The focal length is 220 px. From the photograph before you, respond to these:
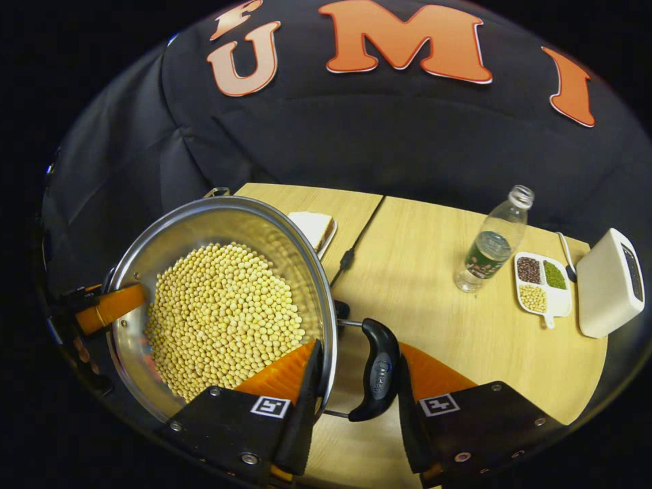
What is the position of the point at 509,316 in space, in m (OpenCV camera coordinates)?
(0.346, 0.158, 0.283)

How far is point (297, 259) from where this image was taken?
0.178m

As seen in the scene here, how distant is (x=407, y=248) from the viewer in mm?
450

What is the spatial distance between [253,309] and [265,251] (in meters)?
0.069

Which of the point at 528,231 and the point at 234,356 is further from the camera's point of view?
the point at 528,231

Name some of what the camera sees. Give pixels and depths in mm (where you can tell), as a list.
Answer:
- wooden table (445, 326): 314 mm
- plastic bottle (493, 241): 252 mm
- black cable (348, 259)
- white box (610, 282)

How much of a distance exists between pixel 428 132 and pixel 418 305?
19.16 inches

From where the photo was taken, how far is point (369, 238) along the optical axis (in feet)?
1.602

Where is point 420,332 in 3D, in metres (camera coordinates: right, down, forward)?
(0.157, 0.171, 0.318)

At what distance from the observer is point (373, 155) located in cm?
58.6

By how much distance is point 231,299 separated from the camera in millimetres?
211

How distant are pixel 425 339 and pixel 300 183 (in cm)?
70.8

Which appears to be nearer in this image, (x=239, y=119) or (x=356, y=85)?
(x=356, y=85)

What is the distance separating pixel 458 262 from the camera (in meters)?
0.402

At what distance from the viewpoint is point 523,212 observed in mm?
203

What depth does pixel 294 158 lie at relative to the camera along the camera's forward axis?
2.310ft

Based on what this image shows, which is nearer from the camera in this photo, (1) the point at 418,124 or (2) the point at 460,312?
(2) the point at 460,312

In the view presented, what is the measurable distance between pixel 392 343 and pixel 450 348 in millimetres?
271
